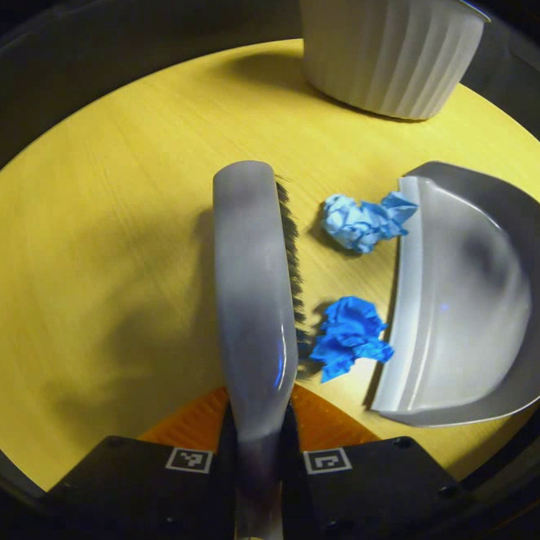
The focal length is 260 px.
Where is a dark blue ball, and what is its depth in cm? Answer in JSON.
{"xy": [346, 347], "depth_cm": 12.4}
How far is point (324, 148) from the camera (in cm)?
20.1
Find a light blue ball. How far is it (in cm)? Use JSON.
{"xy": [363, 220], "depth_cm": 14.0}
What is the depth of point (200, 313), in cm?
15.5
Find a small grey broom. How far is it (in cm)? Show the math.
Pixel: (251, 279)
Edge pixels: (221, 359), (298, 355)
Apparent span = √((298 - 221)² + (359 - 355)²) = 77 px
Real span ≈ 3.3 cm
Distance = focal length × real span / apparent span = 260 × 3.3 / 77 = 11.1 cm
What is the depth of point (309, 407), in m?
0.101
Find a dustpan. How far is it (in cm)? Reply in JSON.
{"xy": [464, 303], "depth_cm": 14.3}
